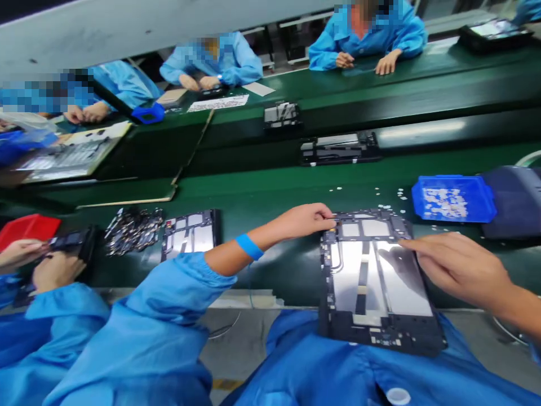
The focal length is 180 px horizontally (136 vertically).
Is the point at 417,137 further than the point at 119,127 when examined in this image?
No

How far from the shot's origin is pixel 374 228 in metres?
0.43

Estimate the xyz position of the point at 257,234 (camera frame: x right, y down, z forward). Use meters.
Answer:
(-0.019, 0.068, 0.294)

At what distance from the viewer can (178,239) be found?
1.787 ft

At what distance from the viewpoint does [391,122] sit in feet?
1.81

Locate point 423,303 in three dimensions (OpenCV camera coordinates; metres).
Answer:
(0.237, 0.207, 0.246)

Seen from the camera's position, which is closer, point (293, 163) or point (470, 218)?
point (470, 218)

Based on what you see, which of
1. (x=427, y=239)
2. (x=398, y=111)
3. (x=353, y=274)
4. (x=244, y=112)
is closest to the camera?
(x=427, y=239)

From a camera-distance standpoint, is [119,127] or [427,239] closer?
[427,239]

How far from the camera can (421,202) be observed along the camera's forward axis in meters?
0.37

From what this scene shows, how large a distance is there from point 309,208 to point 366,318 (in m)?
0.24

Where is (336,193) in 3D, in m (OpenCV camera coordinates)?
(0.191, -0.035, 0.493)

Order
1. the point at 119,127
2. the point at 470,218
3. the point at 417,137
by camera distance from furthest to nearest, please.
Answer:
the point at 119,127 > the point at 417,137 > the point at 470,218

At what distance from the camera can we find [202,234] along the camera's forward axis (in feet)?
1.73

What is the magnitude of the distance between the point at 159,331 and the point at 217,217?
0.36 meters

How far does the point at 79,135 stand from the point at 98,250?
104.3 centimetres

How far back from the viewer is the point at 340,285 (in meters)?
0.28

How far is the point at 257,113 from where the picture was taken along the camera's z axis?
798mm

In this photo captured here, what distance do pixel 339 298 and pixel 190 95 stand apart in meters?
1.37

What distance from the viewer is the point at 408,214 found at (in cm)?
40.4

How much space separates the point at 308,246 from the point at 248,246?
0.32 meters

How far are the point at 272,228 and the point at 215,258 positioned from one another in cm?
10.2

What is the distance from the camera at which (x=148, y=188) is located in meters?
0.73
